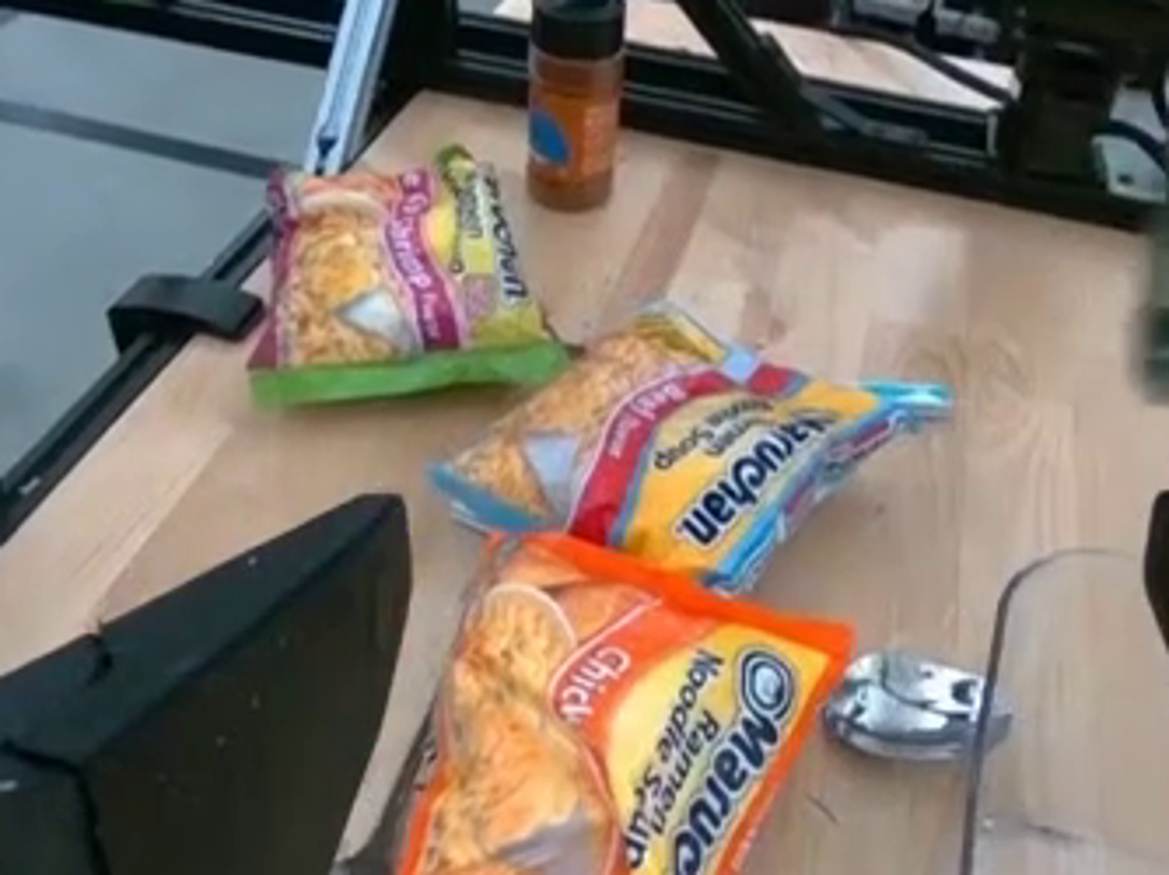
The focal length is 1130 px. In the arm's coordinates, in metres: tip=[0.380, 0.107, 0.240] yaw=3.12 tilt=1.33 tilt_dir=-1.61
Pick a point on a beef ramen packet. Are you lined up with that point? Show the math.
Beef ramen packet: pixel (400, 316)
Spot straight below the gripper: below the picture
Gap right in the picture ~ -0.103 m
Gap up in the picture ~ 0.295 m
Picture right, in the arm's axes = (cos(yaw), sin(yaw)) = (cos(3.12), sin(3.12)) = (-1.000, 0.022)
Picture up, in the arm's axes = (-sin(yaw), cos(yaw)) = (-0.022, -1.000)
Move = gap right * picture right + gap up * picture up = -0.103 * (-1.000, 0.022) + 0.295 * (-0.022, -1.000) = (0.097, -0.297) m
Target = tip + move = (0.380, 0.107) + (0.097, -0.297) = (0.477, -0.190) m
Distance to move = sqrt(0.097**2 + (-0.297)**2) = 0.312 m
Lined up (within 0.02 m)? 0.312 >= 0.02, so no
